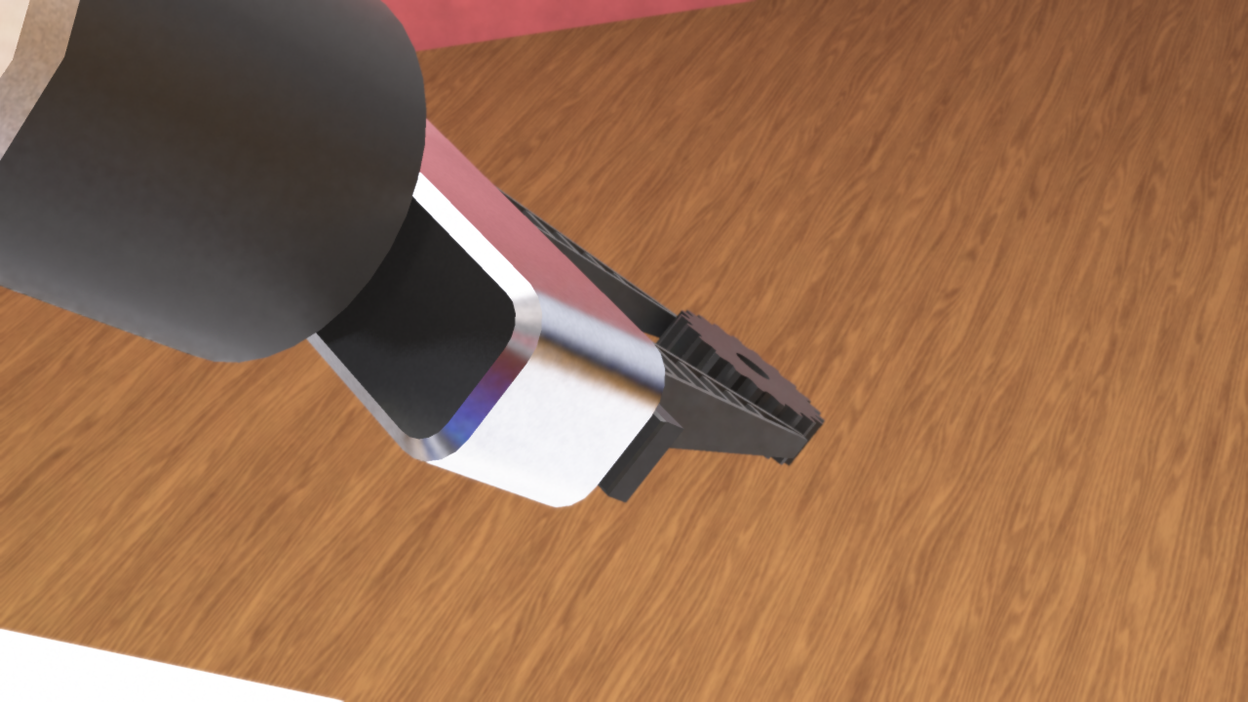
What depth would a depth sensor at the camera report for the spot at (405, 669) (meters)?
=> approximately 2.19 m
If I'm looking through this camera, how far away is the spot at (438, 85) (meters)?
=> approximately 3.43 m
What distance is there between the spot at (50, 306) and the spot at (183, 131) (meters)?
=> approximately 2.59 m
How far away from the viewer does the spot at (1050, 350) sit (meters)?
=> approximately 2.72 m
